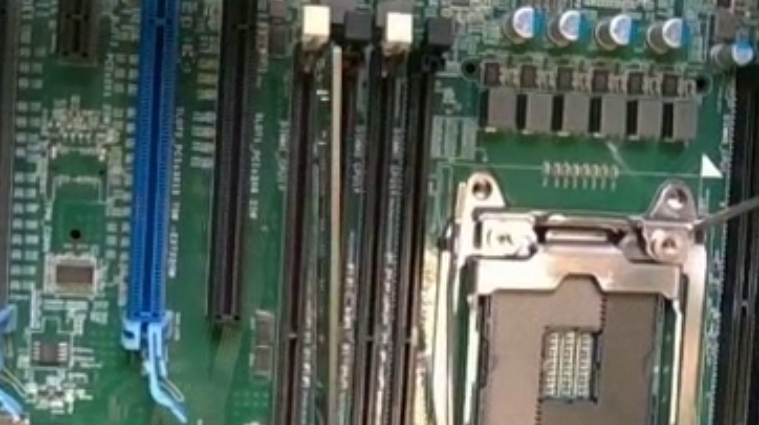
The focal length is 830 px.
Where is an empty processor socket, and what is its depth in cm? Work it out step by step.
Position in the image: (562, 369)
Edges: (431, 349), (697, 364)
Size in pixels = √((697 − 431)² + (364 − 349)²) = 266 px
Physical size ≈ 7.8 cm
Distance from the camera = focal length × physical size ÷ size in pixels = 830 × 7.8 ÷ 266 = 24.3 cm
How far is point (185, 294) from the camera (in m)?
0.22
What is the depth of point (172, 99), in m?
0.21
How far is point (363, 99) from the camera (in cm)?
22.1
